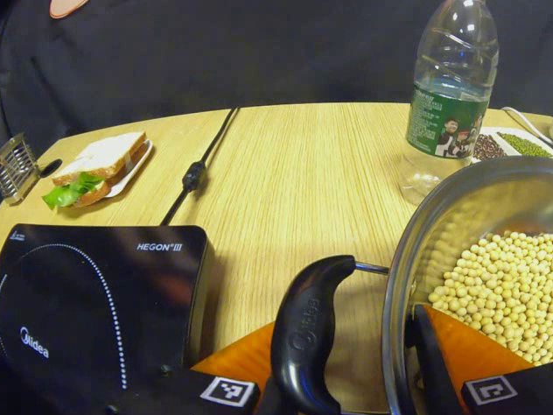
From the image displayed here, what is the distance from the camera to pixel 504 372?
5.2 centimetres

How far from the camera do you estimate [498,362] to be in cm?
6.0

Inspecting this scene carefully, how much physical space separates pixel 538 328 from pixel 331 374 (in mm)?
141

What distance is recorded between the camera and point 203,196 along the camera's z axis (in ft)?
0.905

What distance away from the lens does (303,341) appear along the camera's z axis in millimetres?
89

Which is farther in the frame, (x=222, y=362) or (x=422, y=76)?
(x=422, y=76)

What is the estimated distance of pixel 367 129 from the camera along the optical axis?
343 mm

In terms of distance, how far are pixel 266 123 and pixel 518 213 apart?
1.102 ft

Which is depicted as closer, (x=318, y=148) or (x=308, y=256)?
(x=308, y=256)

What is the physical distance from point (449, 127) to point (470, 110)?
22 mm

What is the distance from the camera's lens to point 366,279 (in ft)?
0.604

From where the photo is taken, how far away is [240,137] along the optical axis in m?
0.359

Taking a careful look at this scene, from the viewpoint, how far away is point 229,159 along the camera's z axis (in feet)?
1.047

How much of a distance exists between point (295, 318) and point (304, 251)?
11.2 centimetres

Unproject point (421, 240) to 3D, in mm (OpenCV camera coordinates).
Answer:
(68, 19, 119)

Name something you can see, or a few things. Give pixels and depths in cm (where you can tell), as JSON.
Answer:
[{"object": "steel pot", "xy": [549, 189], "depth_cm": 13.2}, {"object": "black induction cooktop", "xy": [94, 302]}, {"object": "black cable", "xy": [196, 172]}, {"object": "plate", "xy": [131, 172], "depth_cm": 30.9}, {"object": "water bottle", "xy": [453, 85]}, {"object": "small metal rack", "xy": [10, 166]}]

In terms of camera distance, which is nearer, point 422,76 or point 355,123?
point 422,76

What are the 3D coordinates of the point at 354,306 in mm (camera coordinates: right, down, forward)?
(49, 77, 172)
